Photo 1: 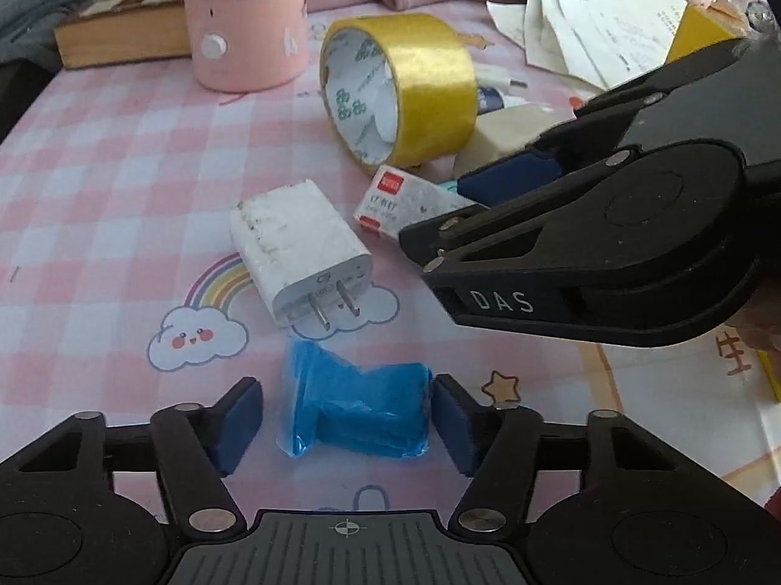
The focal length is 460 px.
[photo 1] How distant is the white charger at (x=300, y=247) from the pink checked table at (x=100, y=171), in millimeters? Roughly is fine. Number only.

155

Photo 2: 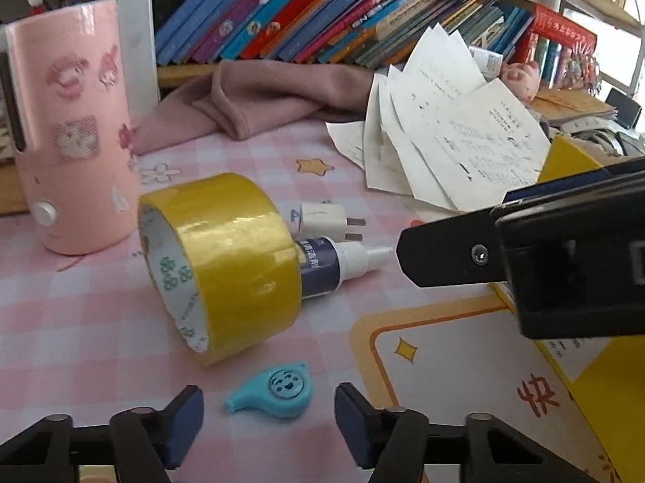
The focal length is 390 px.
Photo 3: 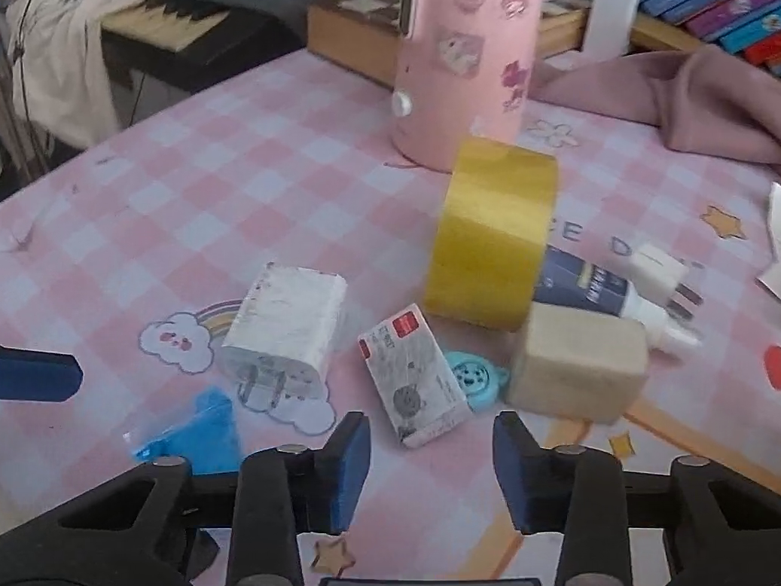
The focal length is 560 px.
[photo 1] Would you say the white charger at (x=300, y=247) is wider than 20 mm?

Yes

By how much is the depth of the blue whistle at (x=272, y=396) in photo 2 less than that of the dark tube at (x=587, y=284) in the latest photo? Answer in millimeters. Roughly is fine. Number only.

79

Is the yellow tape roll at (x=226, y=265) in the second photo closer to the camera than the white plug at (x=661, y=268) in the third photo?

Yes

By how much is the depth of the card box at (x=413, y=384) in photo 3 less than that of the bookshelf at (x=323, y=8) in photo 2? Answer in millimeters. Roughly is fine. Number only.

219

